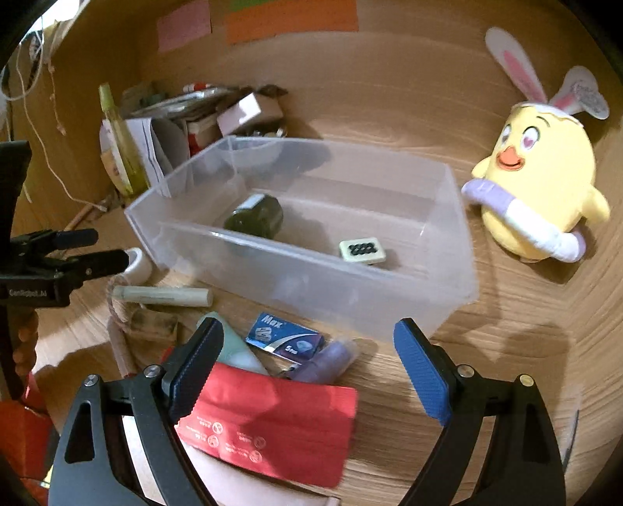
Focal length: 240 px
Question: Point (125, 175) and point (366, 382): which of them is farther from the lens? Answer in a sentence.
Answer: Point (125, 175) lies farther out.

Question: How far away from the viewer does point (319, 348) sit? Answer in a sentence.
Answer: Point (319, 348) sits about 15.9 cm away.

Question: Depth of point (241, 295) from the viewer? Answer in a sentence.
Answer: The depth is 19.2 cm.

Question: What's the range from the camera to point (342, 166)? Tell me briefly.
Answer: Depth: 24.0 cm.

